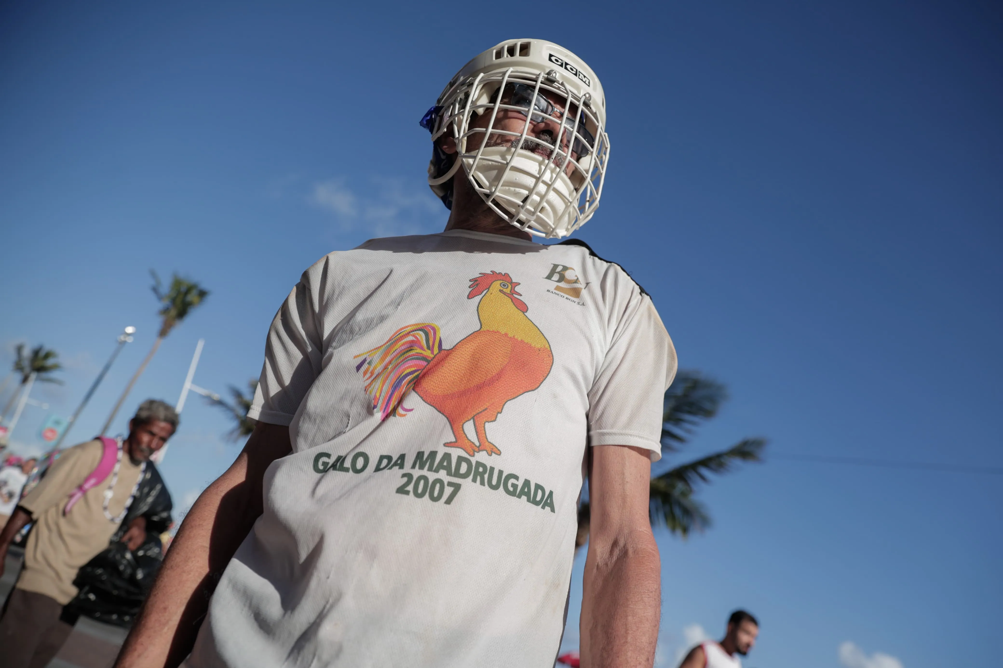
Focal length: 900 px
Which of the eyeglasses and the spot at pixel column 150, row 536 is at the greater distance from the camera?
The spot at pixel column 150, row 536.
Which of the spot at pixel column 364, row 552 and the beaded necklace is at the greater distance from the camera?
The beaded necklace.
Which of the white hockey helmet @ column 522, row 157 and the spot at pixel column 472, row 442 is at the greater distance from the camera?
The white hockey helmet @ column 522, row 157.
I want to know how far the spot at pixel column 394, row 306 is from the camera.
Roughly 1.10m.
